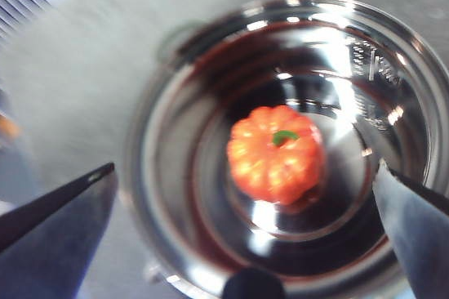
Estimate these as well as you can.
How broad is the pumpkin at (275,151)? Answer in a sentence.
My estimate is 7.9 centimetres.

